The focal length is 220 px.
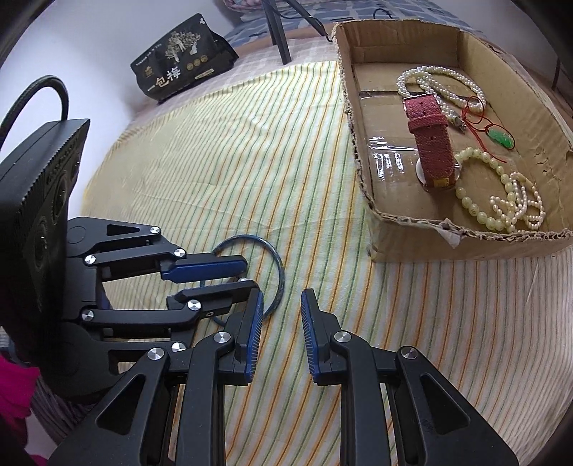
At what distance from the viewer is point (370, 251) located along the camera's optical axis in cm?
12.3

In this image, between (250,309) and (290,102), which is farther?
(290,102)

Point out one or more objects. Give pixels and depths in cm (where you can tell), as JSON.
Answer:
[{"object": "black packet", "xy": [183, 75], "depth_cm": 34.5}, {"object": "bangle", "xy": [279, 272]}, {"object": "green pendant", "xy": [501, 138]}, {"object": "red watch strap", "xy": [430, 140], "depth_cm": 7.9}, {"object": "open cardboard box", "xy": [412, 244], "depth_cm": 8.5}]

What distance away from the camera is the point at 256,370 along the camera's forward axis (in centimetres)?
12.7

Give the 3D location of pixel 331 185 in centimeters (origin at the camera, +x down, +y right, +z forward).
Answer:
(-3.8, 3.6, 15.4)

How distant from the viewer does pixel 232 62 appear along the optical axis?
13.52 inches

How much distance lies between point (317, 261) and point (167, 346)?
0.101m

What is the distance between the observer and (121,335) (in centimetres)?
8.4

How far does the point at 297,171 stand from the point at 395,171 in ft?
0.250

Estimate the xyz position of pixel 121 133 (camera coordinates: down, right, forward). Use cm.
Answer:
(-30.0, -46.2, 45.6)

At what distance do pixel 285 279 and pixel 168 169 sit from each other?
0.222 meters

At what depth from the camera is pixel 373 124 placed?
157 millimetres

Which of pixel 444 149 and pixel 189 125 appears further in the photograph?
pixel 189 125

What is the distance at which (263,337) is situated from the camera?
13.5cm

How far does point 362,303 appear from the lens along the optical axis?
0.120 m

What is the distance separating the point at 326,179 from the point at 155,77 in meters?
0.499

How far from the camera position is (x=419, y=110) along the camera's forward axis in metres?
0.079
